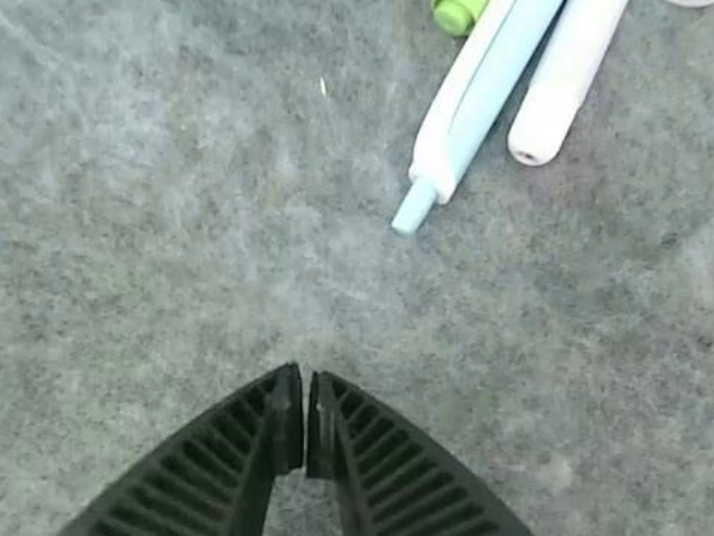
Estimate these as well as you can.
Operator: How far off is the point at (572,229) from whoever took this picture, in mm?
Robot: 149 mm
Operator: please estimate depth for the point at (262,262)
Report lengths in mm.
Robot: 137 mm
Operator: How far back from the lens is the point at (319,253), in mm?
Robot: 139 mm
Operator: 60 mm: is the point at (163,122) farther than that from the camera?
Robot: yes
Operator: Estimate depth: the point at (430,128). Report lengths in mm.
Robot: 137 mm
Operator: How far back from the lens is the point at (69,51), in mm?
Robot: 135 mm
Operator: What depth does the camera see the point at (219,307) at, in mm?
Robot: 135 mm
